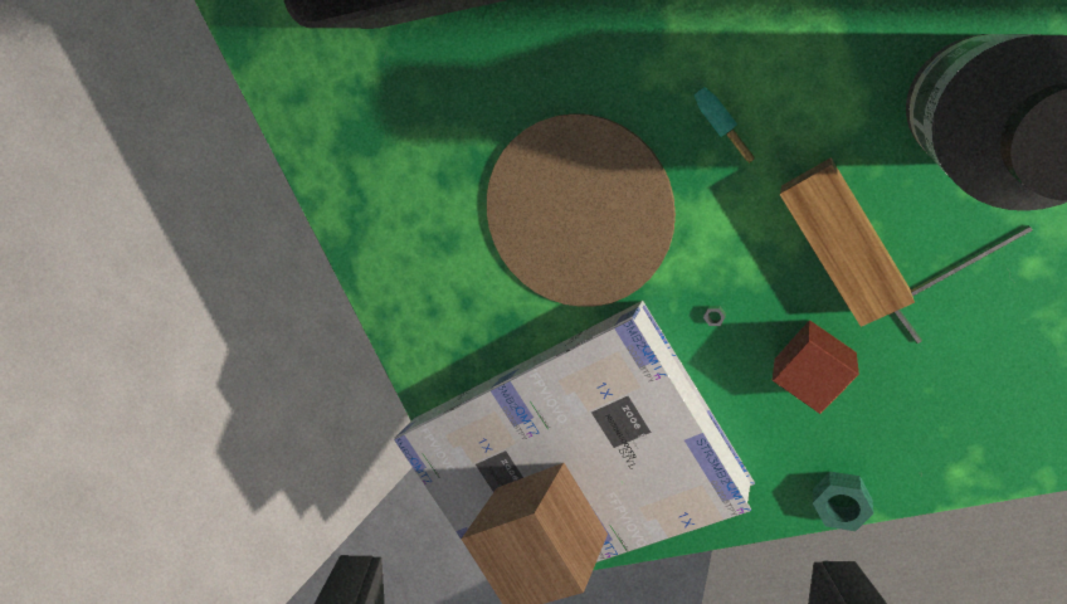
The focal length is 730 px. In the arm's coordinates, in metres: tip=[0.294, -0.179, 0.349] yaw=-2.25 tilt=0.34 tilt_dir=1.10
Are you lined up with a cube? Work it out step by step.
Cube: at (815, 366)
Spot straight below the gripper: (737, 232)
Gap right in the image ≈ 0.044 m
Gap up in the image ≈ -0.054 m
Image right, in the arm's axes = (cos(yaw), sin(yaw)) = (cos(-2.25), sin(-2.25)) = (-0.628, -0.778)
Image up, in the arm's axes = (-sin(yaw), cos(yaw)) = (0.778, -0.628)
Move = gap right * image right + gap up * image up = 0.044 * (-0.628, -0.778) + (-0.054) * (0.778, -0.628) = (-0.070, 0.000) m
Goal = tip + move = (0.294, -0.179) + (-0.070, 0.000) = (0.224, -0.179) m
Distance to move = sqrt((-0.070)^2 + 0.000^2) = 0.070 m
Lined up (within 0.02 m)? 0.070 >= 0.02, so no
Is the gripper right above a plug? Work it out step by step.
Plug: at (721, 120)
Spot straight below the gripper: (737, 232)
Gap right in the image ≈ -0.011 m
Gap up in the image ≈ 0.055 m
Image right, in the arm's axes = (cos(yaw), sin(yaw)) = (cos(-2.25), sin(-2.25)) = (-0.628, -0.778)
Image up, in the arm's axes = (-sin(yaw), cos(yaw)) = (0.778, -0.628)
Move = gap right * image right + gap up * image up = -0.011 * (-0.628, -0.778) + 0.055 * (0.778, -0.628) = (0.050, -0.026) m
Goal = tip + move = (0.294, -0.179) + (0.050, -0.026) = (0.344, -0.205) m
Distance to move = sqrt(0.050^2 + (-0.026)^2) = 0.056 m
Lined up (within 0.02 m)? 0.056 >= 0.02, so no
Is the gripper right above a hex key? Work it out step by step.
Hex key: at (954, 271)
Spot straight below the gripper: (737, 232)
Gap right in the image ≈ 0.098 m
Gap up in the image ≈ -0.008 m
Image right, in the arm's axes = (cos(yaw), sin(yaw)) = (cos(-2.25), sin(-2.25)) = (-0.628, -0.778)
Image up, in the arm's axes = (-sin(yaw), cos(yaw)) = (0.778, -0.628)
Move = gap right * image right + gap up * image up = 0.098 * (-0.628, -0.778) + (-0.008) * (0.778, -0.628) = (-0.068, -0.071) m
Goal = tip + move = (0.294, -0.179) + (-0.068, -0.071) = (0.226, -0.250) m
Distance to move = sqrt((-0.068)^2 + (-0.071)^2) = 0.098 m
Lined up (within 0.02 m)? 0.098 >= 0.02, so no
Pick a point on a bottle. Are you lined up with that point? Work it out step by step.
Bottle: at (997, 117)
Spot straight below the gripper: (737, 232)
Gap right in the image ≈ 0.078 m
Gap up in the image ≈ 0.071 m
Image right, in the arm's axes = (cos(yaw), sin(yaw)) = (cos(-2.25), sin(-2.25)) = (-0.628, -0.778)
Image up, in the arm's axes = (-sin(yaw), cos(yaw)) = (0.778, -0.628)
Move = gap right * image right + gap up * image up = 0.078 * (-0.628, -0.778) + 0.071 * (0.778, -0.628) = (0.006, -0.105) m
Goal = tip + move = (0.294, -0.179) + (0.006, -0.105) = (0.300, -0.284) m
Distance to move = sqrt(0.006^2 + (-0.105)^2) = 0.105 m
Lined up (within 0.02 m)? 0.105 >= 0.02, so no
